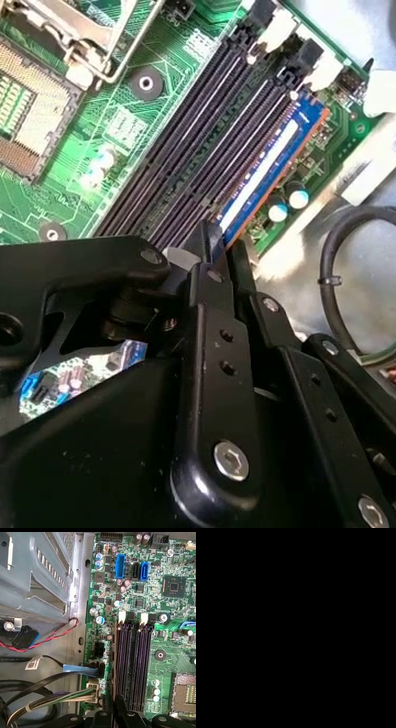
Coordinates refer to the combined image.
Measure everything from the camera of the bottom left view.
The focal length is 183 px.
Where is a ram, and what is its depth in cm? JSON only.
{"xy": [113, 666], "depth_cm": 18.4}
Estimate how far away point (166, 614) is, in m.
0.19
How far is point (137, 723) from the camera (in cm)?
10.5
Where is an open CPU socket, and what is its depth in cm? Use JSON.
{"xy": [190, 694], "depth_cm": 19.3}
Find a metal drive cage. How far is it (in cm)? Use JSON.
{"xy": [12, 573], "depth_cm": 6.9}
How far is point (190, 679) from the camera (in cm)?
19.2
